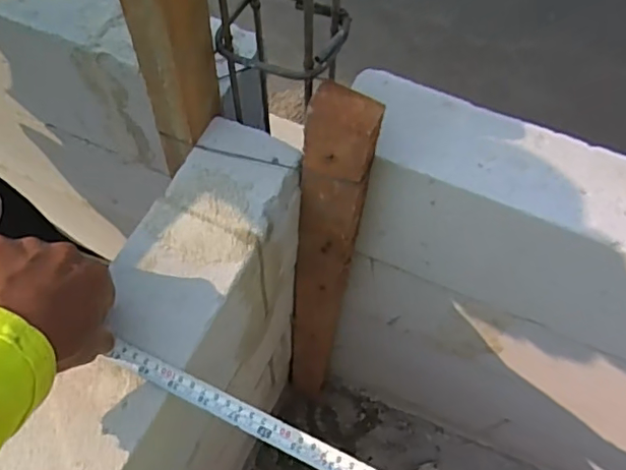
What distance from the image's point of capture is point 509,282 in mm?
614

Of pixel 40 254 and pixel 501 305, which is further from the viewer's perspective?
pixel 501 305

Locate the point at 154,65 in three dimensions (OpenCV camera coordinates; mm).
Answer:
(-121, -130, 433)

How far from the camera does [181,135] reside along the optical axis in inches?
19.96

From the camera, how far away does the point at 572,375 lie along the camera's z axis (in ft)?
2.406

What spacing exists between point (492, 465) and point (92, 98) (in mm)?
1058

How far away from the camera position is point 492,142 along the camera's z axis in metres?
0.525

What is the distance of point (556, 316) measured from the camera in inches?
24.51

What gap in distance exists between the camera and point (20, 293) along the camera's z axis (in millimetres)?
324

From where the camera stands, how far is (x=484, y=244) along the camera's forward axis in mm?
571

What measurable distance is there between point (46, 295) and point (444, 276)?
0.442 meters

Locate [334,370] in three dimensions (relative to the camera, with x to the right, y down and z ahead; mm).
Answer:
(48, 301, 1254)

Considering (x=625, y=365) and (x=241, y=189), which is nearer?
(x=241, y=189)

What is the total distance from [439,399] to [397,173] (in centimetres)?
74.8

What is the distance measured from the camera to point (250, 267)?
1.595ft

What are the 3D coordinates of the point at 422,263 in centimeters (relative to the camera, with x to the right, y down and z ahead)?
(12.4, 3.3, 64.1)

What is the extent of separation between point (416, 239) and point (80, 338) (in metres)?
0.363

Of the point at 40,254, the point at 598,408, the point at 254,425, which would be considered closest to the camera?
the point at 40,254

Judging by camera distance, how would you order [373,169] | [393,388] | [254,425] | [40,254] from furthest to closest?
1. [393,388]
2. [373,169]
3. [254,425]
4. [40,254]

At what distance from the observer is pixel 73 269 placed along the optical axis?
0.363m

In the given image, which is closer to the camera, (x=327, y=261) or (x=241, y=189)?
(x=241, y=189)

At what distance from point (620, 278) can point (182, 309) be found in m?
0.389

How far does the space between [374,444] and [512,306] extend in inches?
27.96
